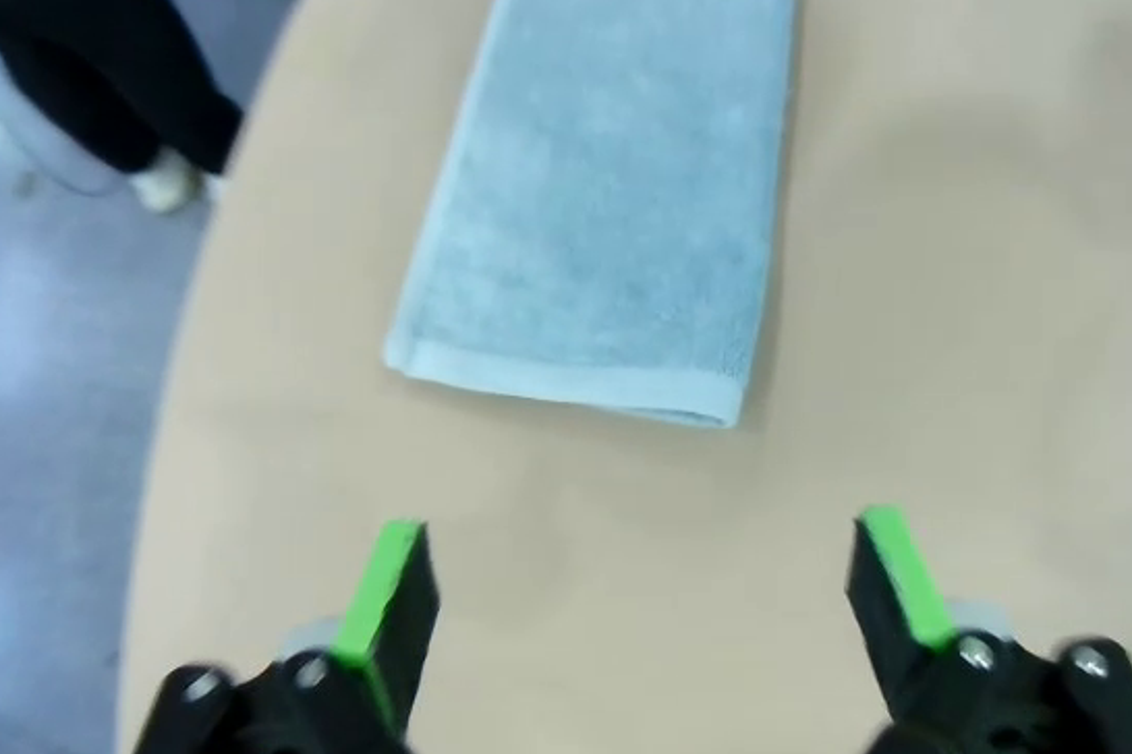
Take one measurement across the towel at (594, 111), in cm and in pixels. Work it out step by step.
Real span ≈ 16.7 cm
Opposite edges: (467, 92), (780, 141)
Apparent span = √((780 - 467)² + (141 - 92)²) = 317 px
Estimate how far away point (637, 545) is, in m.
0.324
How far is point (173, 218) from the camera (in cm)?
132.7
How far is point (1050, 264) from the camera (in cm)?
36.0
